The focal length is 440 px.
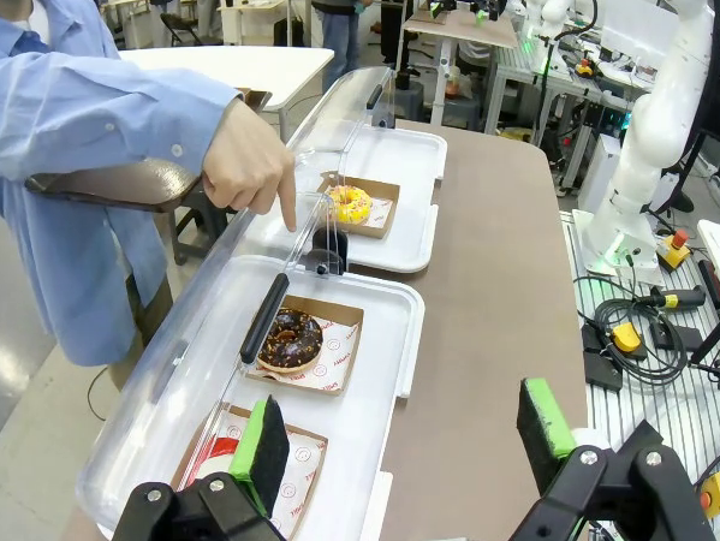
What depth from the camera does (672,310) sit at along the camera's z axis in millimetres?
1043

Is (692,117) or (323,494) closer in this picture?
(323,494)

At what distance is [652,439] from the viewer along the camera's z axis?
0.705 meters

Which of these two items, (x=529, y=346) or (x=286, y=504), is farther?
(x=529, y=346)

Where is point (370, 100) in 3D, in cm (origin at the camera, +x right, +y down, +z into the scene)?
(2.4, -36.7, 89.3)

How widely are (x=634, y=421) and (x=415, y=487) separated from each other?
1.901 feet

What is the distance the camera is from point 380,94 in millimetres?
978

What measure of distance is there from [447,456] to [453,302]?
275 mm

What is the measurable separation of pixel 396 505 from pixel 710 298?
4.282 feet

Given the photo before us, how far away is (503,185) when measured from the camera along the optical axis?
1.041 metres

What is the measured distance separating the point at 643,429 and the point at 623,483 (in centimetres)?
85.9

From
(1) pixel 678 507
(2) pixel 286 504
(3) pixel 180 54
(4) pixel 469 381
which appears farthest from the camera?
(3) pixel 180 54

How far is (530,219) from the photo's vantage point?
94.6 centimetres

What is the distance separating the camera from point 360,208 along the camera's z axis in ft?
2.753

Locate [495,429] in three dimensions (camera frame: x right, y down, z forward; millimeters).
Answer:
(183, 213, 539)

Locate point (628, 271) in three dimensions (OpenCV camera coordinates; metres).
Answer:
(0.803, 0.000, 1.138)

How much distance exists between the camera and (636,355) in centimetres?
87.2

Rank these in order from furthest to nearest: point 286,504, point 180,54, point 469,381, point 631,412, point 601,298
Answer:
1. point 180,54
2. point 601,298
3. point 631,412
4. point 469,381
5. point 286,504

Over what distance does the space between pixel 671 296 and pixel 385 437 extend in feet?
3.348

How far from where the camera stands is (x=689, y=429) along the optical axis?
2.421 ft

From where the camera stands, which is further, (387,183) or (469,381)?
(387,183)

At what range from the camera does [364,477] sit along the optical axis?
1.522 feet

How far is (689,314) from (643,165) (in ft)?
1.570
